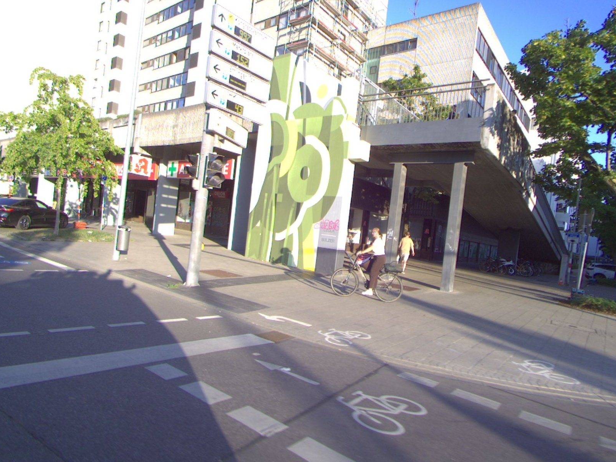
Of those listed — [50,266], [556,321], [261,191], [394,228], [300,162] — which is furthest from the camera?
[261,191]

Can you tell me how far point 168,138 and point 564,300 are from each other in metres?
19.3

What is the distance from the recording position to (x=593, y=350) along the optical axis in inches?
270

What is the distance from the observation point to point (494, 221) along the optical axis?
2346cm

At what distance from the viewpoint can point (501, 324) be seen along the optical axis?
8.31 metres

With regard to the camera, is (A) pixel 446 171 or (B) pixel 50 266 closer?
(B) pixel 50 266

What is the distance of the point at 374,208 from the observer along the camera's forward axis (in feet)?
92.6

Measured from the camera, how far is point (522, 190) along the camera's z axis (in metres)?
15.8

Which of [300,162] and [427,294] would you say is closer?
[427,294]

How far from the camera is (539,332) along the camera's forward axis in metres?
7.89

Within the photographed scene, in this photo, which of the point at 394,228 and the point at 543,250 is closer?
the point at 394,228

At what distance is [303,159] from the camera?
14760 mm

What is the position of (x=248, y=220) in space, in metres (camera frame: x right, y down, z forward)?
(-2.97, -0.53, 19.38)

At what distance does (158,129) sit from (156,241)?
5822 millimetres

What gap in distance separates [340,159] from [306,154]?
1.65 m

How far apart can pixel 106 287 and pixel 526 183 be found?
15.6m

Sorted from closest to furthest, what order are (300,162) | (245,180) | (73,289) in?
(73,289), (300,162), (245,180)

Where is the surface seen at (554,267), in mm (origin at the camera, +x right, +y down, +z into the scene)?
(23254, 3282, 34508)

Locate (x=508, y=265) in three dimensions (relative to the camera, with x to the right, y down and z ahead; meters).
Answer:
(12.78, 2.10, 23.45)

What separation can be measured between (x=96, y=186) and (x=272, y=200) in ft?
30.0

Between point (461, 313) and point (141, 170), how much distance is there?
1934 cm

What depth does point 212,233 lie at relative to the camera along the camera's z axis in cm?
2913

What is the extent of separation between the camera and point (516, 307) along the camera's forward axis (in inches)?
419
